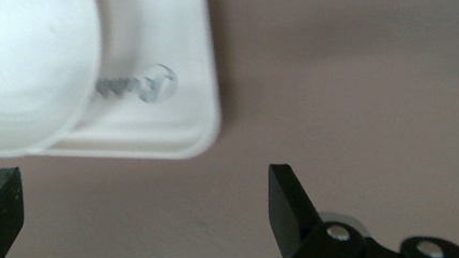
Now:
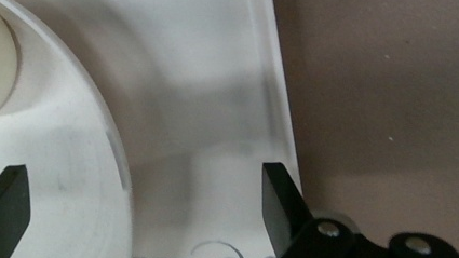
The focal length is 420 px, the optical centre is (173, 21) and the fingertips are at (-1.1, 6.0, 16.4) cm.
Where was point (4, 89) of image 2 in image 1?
out of view
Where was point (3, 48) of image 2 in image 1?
out of view
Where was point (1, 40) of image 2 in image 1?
out of view
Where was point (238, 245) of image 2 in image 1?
[172, 67]
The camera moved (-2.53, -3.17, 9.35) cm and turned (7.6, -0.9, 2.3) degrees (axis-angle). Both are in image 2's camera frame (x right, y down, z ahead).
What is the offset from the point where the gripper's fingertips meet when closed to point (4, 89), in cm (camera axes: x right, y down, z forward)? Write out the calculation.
In image 1: out of view, so can't triangulate
Depth ≈ 19.9 cm
Right of the camera = (x - centre x) × depth / focal length = (4 - 173) × 19.9 / 420 = -8.0 cm
Down from the camera = (y - centre y) × depth / focal length = (89 - 21) × 19.9 / 420 = 3.2 cm
Offset = (right, down, depth) - fingertips = (-8.0, 3.2, 19.9) - (-1.1, 6.0, 16.4) = (-6.9, -2.8, 3.5) cm
If I closed now, would that point be between the fingertips? no
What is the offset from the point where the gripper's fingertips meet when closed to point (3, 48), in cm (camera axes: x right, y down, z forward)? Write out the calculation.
In image 1: out of view, so can't triangulate
Depth ≈ 19.5 cm
Right of the camera = (x - centre x) × depth / focal length = (3 - 173) × 19.5 / 420 = -7.9 cm
Down from the camera = (y - centre y) × depth / focal length = (48 - 21) × 19.5 / 420 = 1.3 cm
Offset = (right, down, depth) - fingertips = (-7.9, 1.3, 19.5) - (-1.1, 6.0, 16.4) = (-6.8, -4.7, 3.1) cm
If I closed now, would that point be between the fingertips? no
